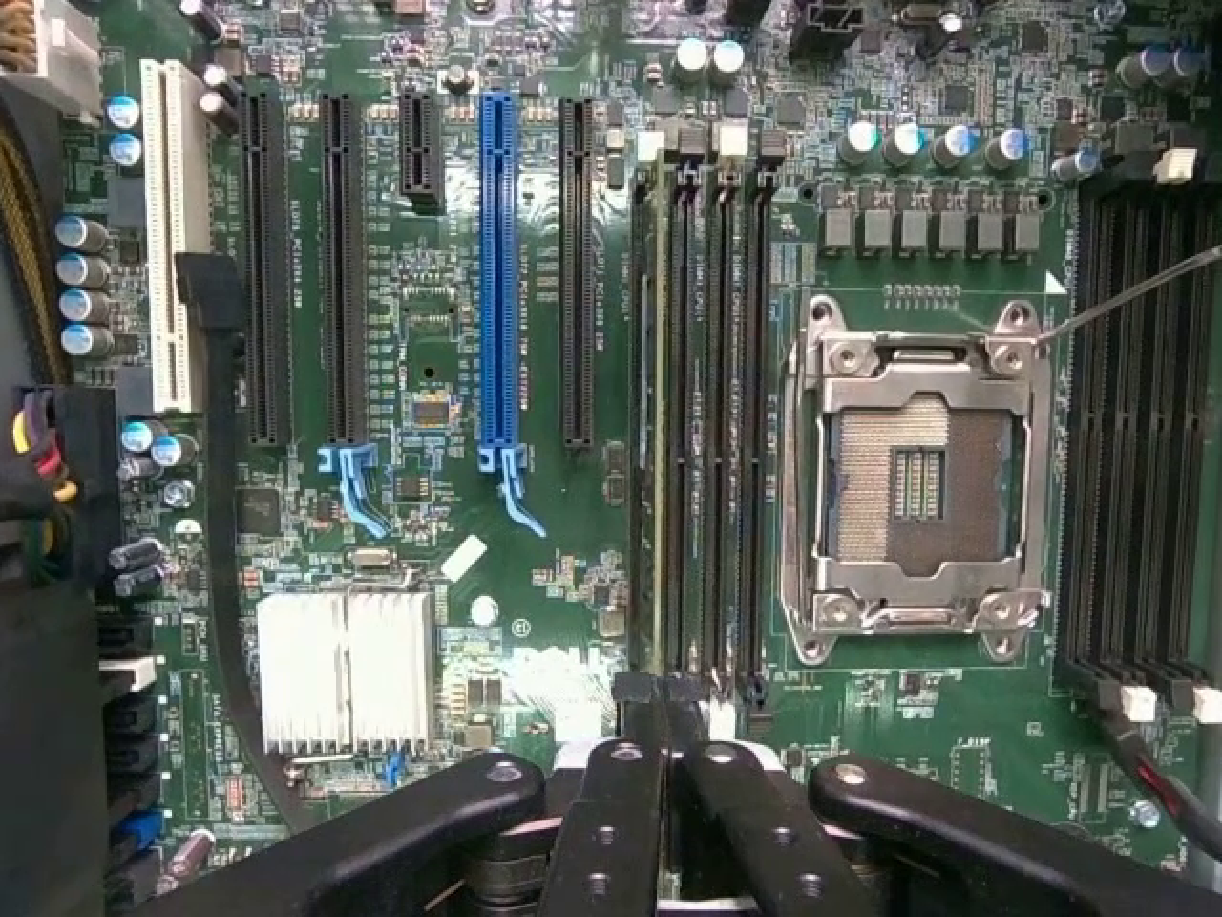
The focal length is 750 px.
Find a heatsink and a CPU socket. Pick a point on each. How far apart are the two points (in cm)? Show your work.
Heatsink: pixel (346, 658), depth ≈ 20.1 cm
CPU socket: pixel (913, 447), depth ≈ 20.9 cm
Difference in the image plane ≈ 16.5 cm
Depth difference = 20.9 - 20.1 = 0.8 cm
Total distance = √(difference in the image plane² + depth difference²) = √(16.5² + 0.8²) = 16.5 cm
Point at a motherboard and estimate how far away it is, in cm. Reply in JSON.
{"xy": [655, 358], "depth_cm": 20.5}
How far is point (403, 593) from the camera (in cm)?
20.7
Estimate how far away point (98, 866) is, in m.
0.183
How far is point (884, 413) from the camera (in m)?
0.207
